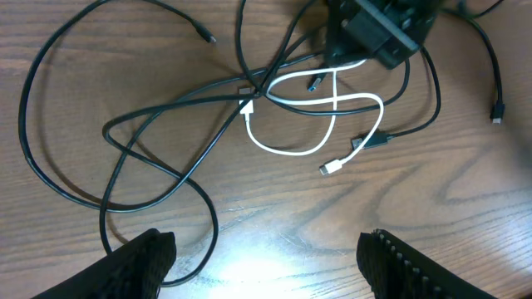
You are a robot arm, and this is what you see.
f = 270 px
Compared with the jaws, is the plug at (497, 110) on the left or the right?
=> Right.
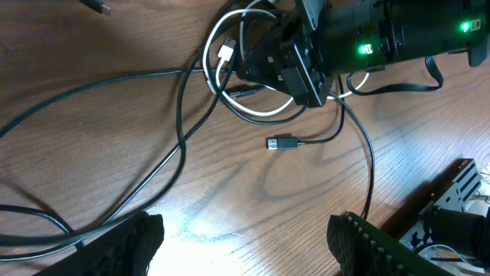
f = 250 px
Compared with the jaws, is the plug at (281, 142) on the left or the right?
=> Right.
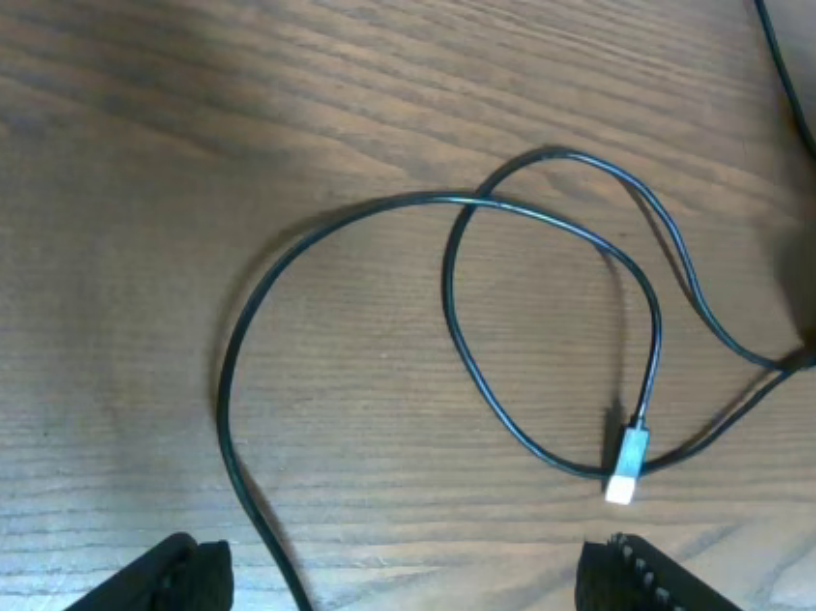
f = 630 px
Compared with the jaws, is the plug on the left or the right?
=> Right.
